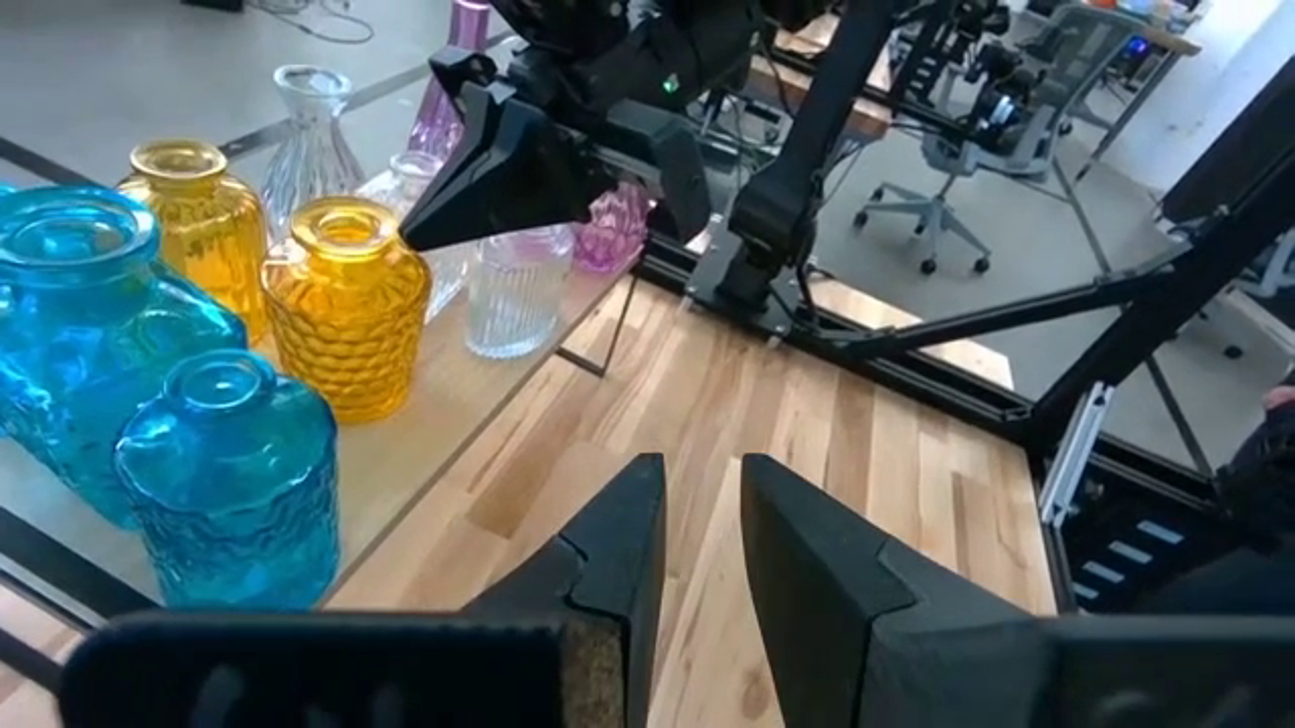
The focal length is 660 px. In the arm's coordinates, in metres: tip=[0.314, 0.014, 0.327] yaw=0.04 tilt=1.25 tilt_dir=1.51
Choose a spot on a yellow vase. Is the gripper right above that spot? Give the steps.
Yellow vase: pixel (349, 280)
Where the gripper would land: below the image
Gap right in the image ≈ -0.117 m
Gap up in the image ≈ 0.165 m
Image right, in the arm's axes = (cos(yaw), sin(yaw)) = (cos(0.04), sin(0.04)) = (0.999, 0.040)
Image up, in the arm's axes = (-sin(yaw), cos(yaw)) = (-0.040, 0.999)
Move = gap right × image right + gap up × image up = -0.117 × (0.999, 0.040) + 0.165 × (-0.040, 0.999) = (-0.123, 0.160) m
Target = tip + move = (0.314, 0.014) + (-0.123, 0.160) = (0.191, 0.174) m
Length of the move = √((-0.123)² + 0.160²) = 0.202 m
Lined up (within 0.02 m)? 0.202 ≥ 0.02, so no
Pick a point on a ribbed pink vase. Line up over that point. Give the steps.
Ribbed pink vase: pixel (438, 124)
Where the gripper would land: below the image
Gap right in the image ≈ -0.134 m
Gap up in the image ≈ 0.391 m
Image right, in the arm's axes = (cos(yaw), sin(yaw)) = (cos(0.04), sin(0.04)) = (0.999, 0.040)
Image up, in the arm's axes = (-sin(yaw), cos(yaw)) = (-0.040, 0.999)
Move = gap right × image right + gap up × image up = -0.134 × (0.999, 0.040) + 0.391 × (-0.040, 0.999) = (-0.150, 0.385) m
Target = tip + move = (0.314, 0.014) + (-0.150, 0.385) = (0.164, 0.399) m
Length of the move = √((-0.150)² + 0.385²) = 0.413 m
Lined up before the move (within 0.02 m)? 0.413 ≥ 0.02, so no
